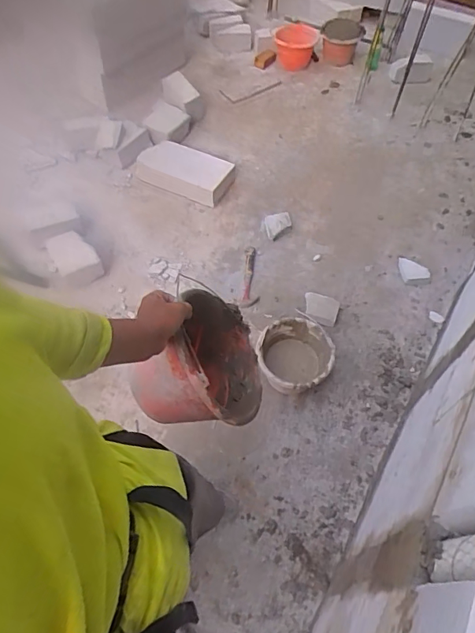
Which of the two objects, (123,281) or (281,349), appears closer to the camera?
(281,349)

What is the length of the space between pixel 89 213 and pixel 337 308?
4.281 feet

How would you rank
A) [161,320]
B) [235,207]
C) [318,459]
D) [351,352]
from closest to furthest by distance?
1. [161,320]
2. [318,459]
3. [351,352]
4. [235,207]

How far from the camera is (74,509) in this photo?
0.287 m

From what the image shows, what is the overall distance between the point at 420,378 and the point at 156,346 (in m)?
1.189

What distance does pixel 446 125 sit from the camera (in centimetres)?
242.0

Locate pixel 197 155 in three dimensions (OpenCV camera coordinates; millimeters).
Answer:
(-188, -752, 2095)

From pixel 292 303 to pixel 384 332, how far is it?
1.192 ft

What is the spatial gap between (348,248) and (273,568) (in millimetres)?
1273

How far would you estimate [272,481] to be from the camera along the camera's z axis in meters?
1.366

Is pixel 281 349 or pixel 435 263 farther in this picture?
pixel 435 263

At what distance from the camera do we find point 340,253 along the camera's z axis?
1924 millimetres

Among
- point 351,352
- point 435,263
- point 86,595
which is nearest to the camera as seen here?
point 86,595

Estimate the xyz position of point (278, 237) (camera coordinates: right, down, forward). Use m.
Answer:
(0.176, -0.342, 1.933)

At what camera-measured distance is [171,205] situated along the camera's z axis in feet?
6.715

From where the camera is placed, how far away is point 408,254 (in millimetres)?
1871

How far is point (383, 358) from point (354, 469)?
0.425m

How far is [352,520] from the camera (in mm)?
1315

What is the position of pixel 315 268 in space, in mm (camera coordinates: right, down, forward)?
(326, -199, 1870)

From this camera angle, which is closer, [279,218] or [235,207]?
[279,218]

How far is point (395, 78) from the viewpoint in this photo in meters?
2.511

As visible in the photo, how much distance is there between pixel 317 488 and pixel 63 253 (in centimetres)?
127.1

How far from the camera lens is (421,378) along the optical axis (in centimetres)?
155.0
